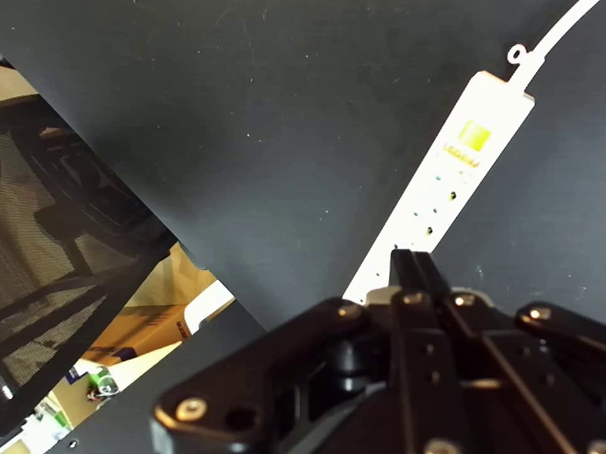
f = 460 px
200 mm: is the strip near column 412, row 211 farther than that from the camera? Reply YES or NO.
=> YES
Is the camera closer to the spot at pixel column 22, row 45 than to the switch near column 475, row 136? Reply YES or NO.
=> NO
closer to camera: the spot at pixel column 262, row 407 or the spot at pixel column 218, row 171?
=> the spot at pixel column 262, row 407
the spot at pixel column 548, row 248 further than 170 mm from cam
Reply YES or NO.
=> YES
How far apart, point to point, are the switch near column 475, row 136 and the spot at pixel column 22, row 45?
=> ~620 mm
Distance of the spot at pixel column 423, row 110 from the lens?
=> ~413 mm
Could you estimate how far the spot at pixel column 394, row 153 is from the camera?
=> ~444 mm
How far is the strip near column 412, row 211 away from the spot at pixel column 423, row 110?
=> ~92 mm
